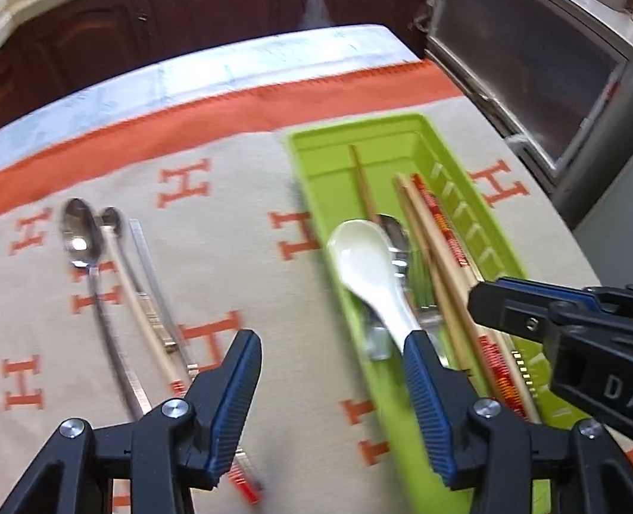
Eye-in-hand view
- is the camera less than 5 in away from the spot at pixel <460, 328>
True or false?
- false
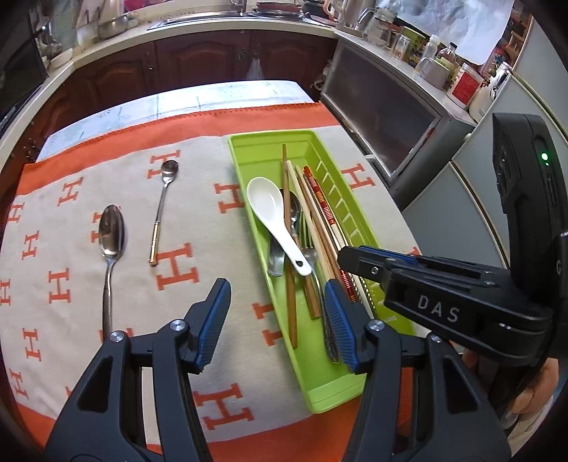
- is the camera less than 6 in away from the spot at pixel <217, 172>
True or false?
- false
